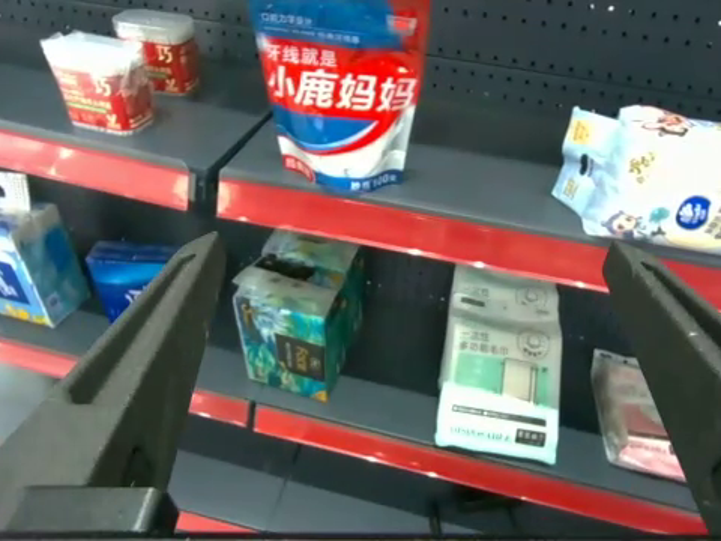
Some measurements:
[request] From where this photo was taken, how far away is pixel [622, 99]? Roughly is fine.
[reply] Roughly 25 inches.
[request] Length of the straight line joining pixel [628, 386] and pixel [546, 44]? Roughly is fine.
[reply] Roughly 20 inches.
[request] Which one's nearer, pixel [546, 44] or pixel [556, 298]?
[reply] Pixel [546, 44].
[request] how far away is pixel [191, 132] from pixel [499, 389]
Roughly is fine.
[reply] Roughly 21 inches.
[request] which one closer to camera, pixel [191, 132] or pixel [499, 389]?
[reply] Pixel [191, 132].
[request] what depth is pixel [628, 386] at
Roughly is fine.
[reply] Roughly 30 inches.
[request] How far does the camera sit from pixel [331, 290]? Roughly is fine.
[reply] Roughly 26 inches.
[request] I want to know how far pixel [622, 99] is from pixel [331, 290]. Roughly is fine.
[reply] Roughly 18 inches.
